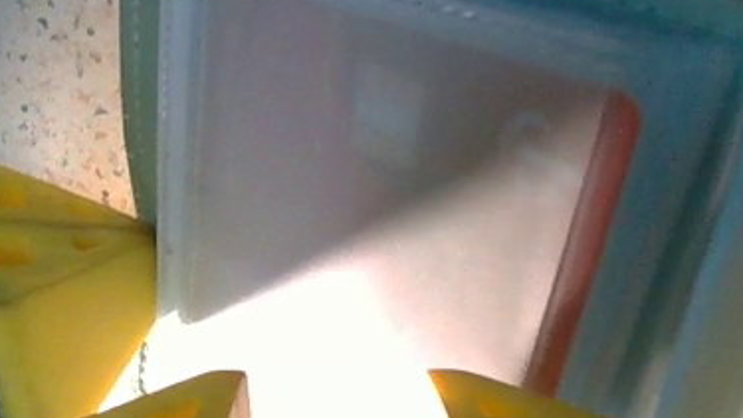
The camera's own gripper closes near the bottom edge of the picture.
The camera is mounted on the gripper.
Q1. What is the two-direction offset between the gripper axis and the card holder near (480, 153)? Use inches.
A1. Right by 0.6 inches, up by 1.2 inches.

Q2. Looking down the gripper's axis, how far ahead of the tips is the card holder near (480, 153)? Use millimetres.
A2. 9 millimetres.

